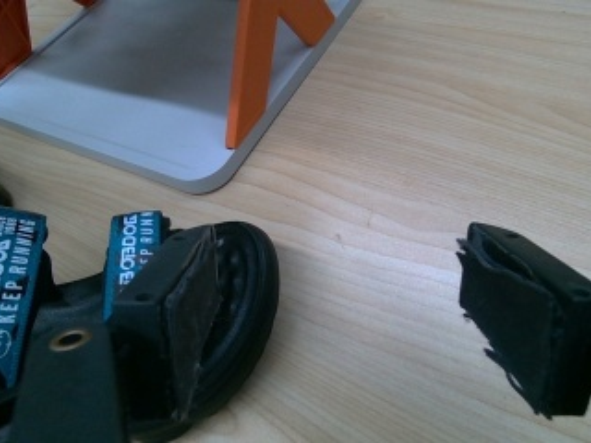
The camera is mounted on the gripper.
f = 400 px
Prompt: Distance of the surface at (566, 336) from the lens? Measure in cm.
Response: The camera is 6.6 cm from the surface at (566, 336).

Prompt: Which lies at the greater depth: the surface at (505, 255) or the surface at (6, 198)?
Response: That's the surface at (6, 198).

Prompt: Measure the straight-line distance from the surface at (458, 233) to the surface at (231, 335). Measure in cm.
Response: Close to 12.4 cm.

Prompt: Find the distance between the surface at (458, 233) and the camera. Measure in cm.
Response: About 20.4 cm from the camera.

Prompt: Out of the surface at (120, 227) and the surface at (87, 128), which one is the farther away?
Response: The surface at (87, 128) is farther.

